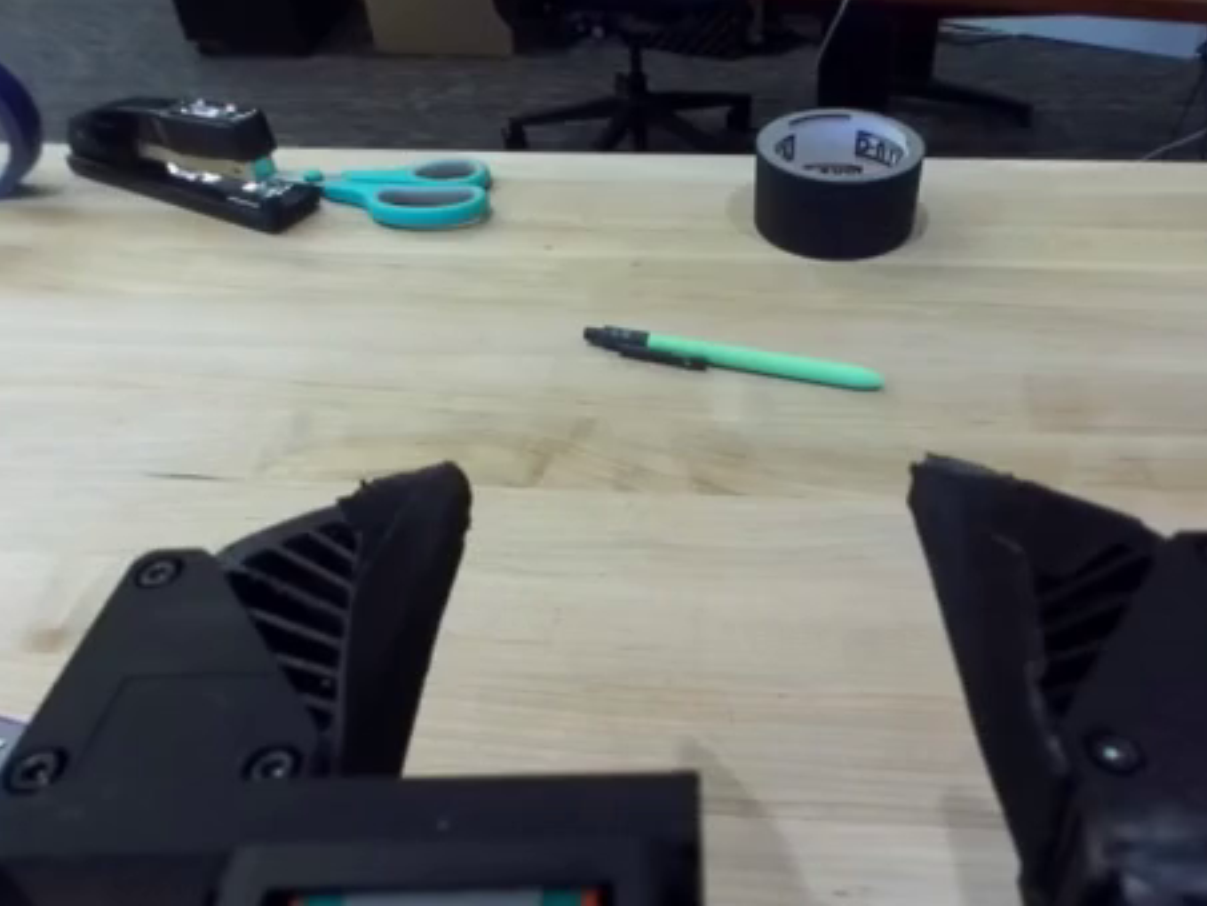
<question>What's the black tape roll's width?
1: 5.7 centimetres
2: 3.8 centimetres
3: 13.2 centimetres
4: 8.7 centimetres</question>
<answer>4: 8.7 centimetres</answer>
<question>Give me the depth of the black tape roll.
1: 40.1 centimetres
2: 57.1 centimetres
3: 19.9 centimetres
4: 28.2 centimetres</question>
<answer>2: 57.1 centimetres</answer>
